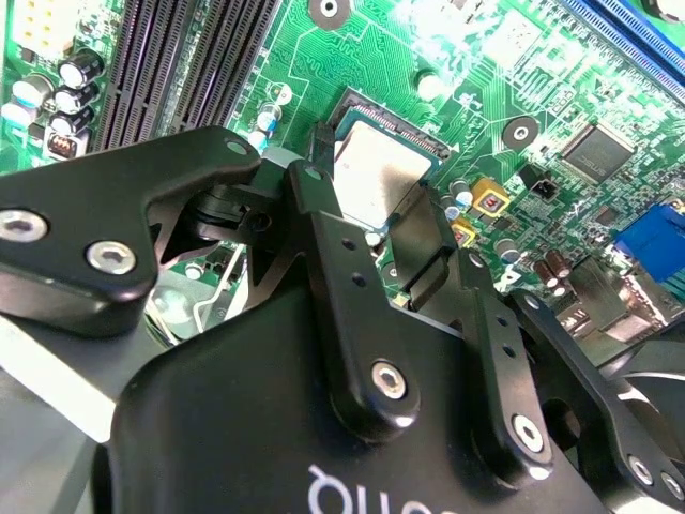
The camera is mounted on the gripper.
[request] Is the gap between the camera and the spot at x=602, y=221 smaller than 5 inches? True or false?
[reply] false
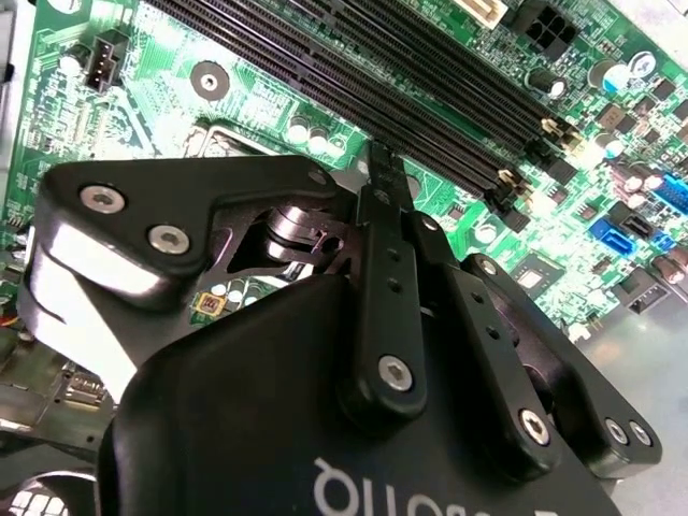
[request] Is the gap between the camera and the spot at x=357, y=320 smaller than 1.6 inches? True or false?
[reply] false
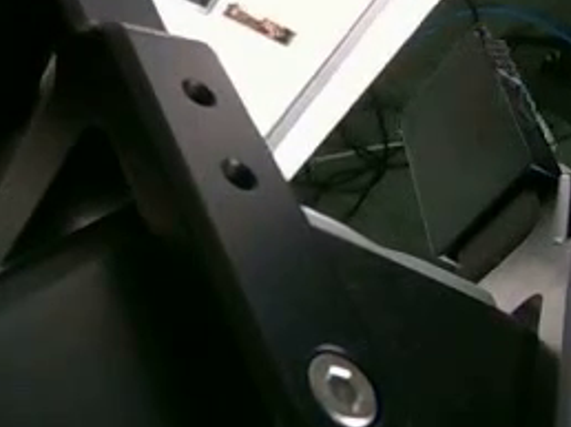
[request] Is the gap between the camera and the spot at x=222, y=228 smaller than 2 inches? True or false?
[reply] false
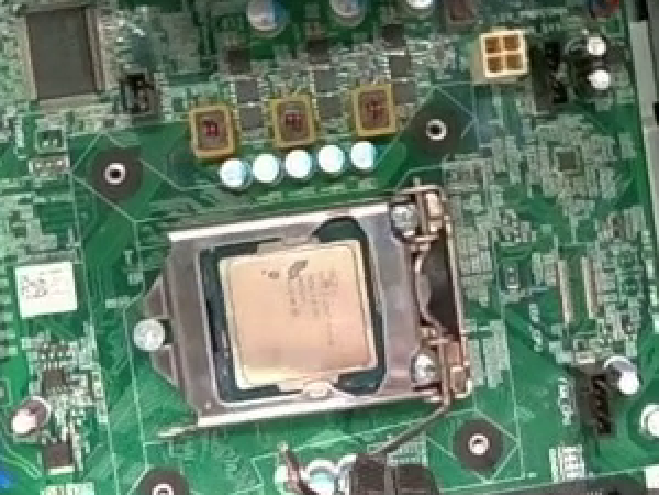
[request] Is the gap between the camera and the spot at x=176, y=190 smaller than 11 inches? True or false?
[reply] true
